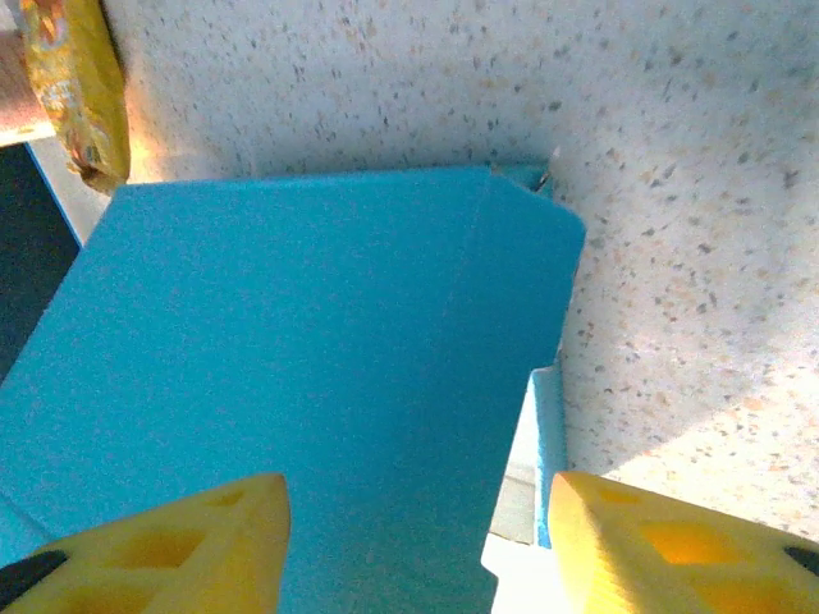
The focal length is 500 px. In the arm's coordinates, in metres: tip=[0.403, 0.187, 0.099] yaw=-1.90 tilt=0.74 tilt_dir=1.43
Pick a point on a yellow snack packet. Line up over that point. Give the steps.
Yellow snack packet: at (74, 73)
Spot straight below the gripper: (461, 456)
Gap right in the picture ≈ -0.323 m
Gap up in the picture ≈ 0.039 m
Picture right, in the arm's axes = (cos(yaw), sin(yaw)) = (cos(-1.90), sin(-1.90)) = (-0.323, -0.946)
Picture up, in the arm's axes = (-sin(yaw), cos(yaw)) = (0.946, -0.323)
Move = gap right · picture right + gap up · picture up = -0.323 · (-0.323, -0.946) + 0.039 · (0.946, -0.323) = (0.141, 0.293) m
New position = tip + move = (0.403, 0.187) + (0.141, 0.293) = (0.544, 0.480) m
Length of the move = √(0.141² + 0.293²) = 0.325 m
Lined up already (within 0.02 m)? 0.325 ≥ 0.02, so no
